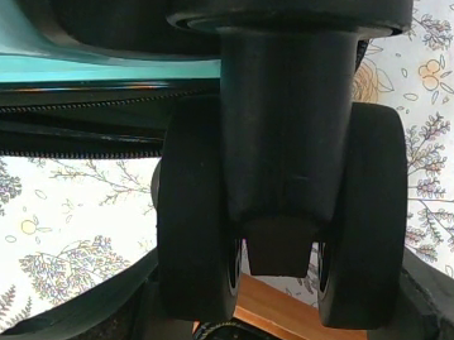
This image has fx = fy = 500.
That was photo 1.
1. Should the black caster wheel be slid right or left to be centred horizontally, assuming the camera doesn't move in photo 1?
Left.
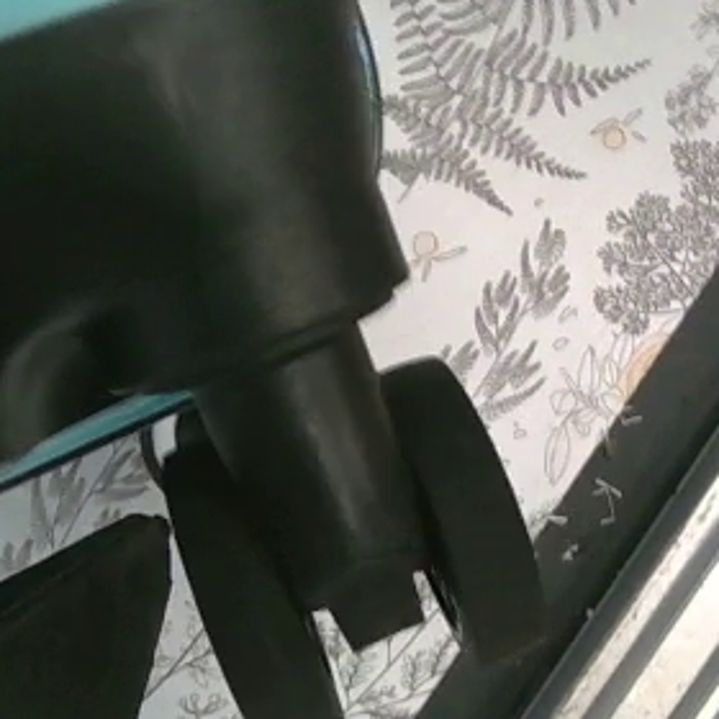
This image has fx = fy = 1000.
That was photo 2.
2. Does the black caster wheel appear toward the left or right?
Right.
